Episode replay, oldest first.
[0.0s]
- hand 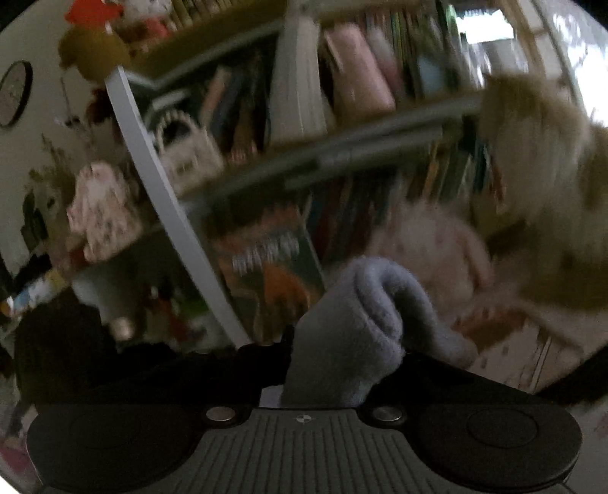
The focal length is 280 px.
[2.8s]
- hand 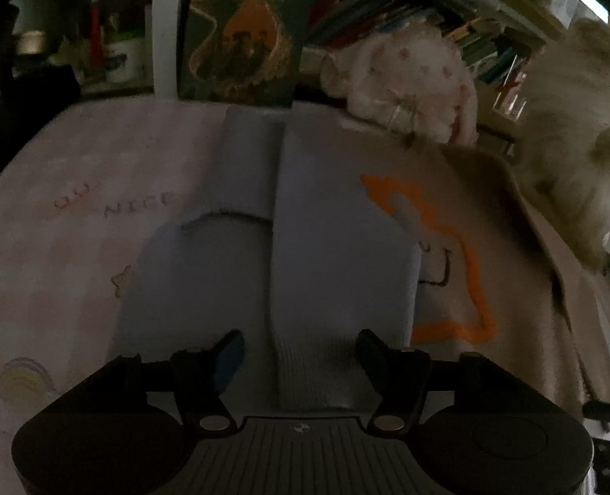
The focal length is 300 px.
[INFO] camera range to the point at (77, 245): 183 mm
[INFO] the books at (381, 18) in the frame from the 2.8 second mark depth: 377 mm
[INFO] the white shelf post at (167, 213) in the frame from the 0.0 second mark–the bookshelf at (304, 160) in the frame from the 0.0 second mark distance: 252 mm
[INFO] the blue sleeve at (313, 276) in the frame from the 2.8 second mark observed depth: 180 mm
